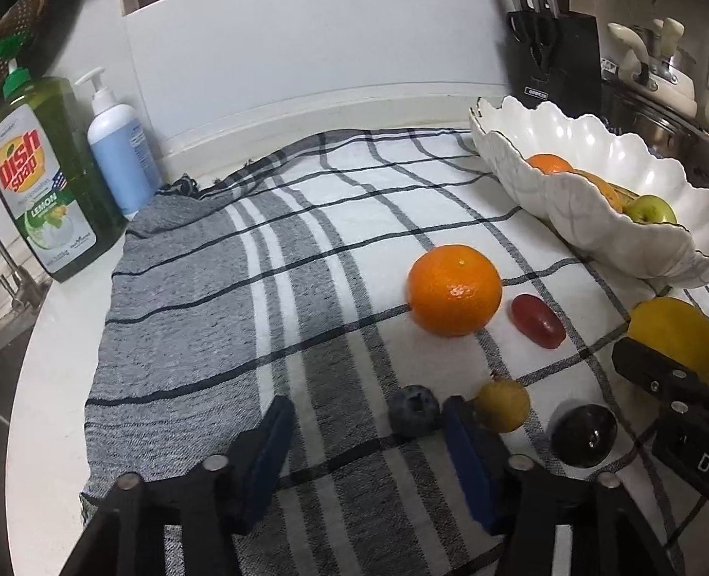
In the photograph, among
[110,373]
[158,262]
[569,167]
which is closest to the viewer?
[110,373]

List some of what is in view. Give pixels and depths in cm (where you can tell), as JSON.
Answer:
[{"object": "small yellow fruit", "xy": [502, 406], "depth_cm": 10.7}, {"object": "green dish soap bottle", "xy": [46, 177]}, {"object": "mandarin", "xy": [454, 290], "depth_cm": 13.4}, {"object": "blue pump bottle", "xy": [119, 142]}, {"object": "blueberry", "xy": [414, 411], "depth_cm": 11.4}, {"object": "red grape", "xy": [536, 322], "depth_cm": 13.7}]

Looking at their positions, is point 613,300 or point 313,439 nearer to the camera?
point 313,439

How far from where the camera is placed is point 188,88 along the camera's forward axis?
0.918 ft

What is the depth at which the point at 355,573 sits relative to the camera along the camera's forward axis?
0.262ft

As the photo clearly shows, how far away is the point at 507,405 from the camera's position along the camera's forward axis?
10.6 centimetres

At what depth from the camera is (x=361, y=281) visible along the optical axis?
0.605 ft

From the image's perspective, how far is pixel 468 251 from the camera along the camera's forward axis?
0.473 feet

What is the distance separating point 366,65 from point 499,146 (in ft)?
0.89

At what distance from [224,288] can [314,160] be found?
0.592ft

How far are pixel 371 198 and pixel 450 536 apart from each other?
0.23 m

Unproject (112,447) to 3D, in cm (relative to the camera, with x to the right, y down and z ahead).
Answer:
(-13.0, 7.9, 11.4)

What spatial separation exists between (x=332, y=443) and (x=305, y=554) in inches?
1.92

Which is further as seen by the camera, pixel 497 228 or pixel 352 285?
pixel 497 228

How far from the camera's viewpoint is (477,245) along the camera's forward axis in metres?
0.20

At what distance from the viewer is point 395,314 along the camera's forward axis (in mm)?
164

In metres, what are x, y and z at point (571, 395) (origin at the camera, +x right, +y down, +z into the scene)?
(0.104, 0.049, 0.119)

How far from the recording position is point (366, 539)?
0.294 feet
